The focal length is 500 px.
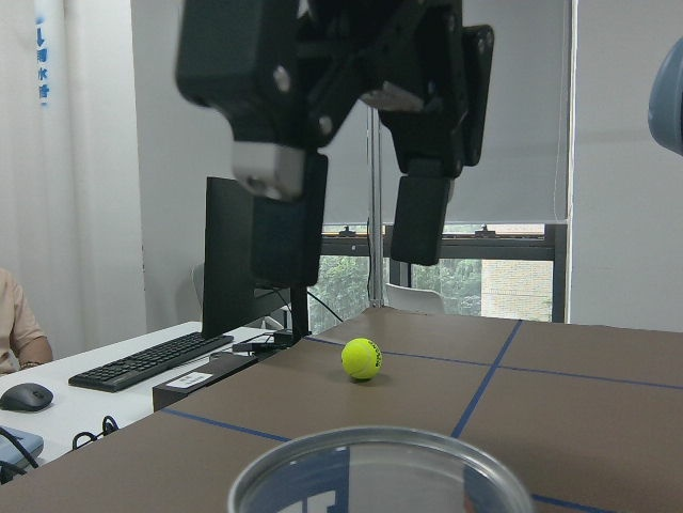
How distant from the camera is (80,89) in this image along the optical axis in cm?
222.7

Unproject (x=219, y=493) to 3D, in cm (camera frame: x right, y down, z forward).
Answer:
(-12.3, 23.6, 49.8)

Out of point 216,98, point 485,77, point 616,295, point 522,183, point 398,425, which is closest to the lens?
point 216,98

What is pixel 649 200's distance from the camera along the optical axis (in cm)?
206.2

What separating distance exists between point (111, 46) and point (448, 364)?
205.7 cm

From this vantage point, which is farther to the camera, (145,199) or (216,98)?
(145,199)

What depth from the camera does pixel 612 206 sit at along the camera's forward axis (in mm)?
2122

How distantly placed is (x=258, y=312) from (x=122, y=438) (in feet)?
1.817

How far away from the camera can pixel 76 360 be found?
1.274 metres

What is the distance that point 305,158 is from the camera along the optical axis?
5.45 inches

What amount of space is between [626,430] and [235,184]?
0.794m

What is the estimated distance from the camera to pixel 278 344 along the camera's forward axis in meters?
1.202

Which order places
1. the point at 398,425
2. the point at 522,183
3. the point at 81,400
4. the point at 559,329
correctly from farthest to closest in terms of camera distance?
the point at 522,183, the point at 559,329, the point at 81,400, the point at 398,425

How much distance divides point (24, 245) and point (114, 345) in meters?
1.200

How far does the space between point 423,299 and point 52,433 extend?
148.4cm

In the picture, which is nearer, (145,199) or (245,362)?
(245,362)

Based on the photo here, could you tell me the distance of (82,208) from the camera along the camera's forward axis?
2299mm

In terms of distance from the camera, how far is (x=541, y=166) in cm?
226.6

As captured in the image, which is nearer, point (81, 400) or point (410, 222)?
point (410, 222)

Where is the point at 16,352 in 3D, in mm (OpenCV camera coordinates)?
(-1062, 305, 1613)

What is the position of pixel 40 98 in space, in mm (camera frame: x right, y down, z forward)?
(-1342, -711, 2196)

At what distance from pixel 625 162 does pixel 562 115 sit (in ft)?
1.108

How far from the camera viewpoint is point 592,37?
6.854 ft
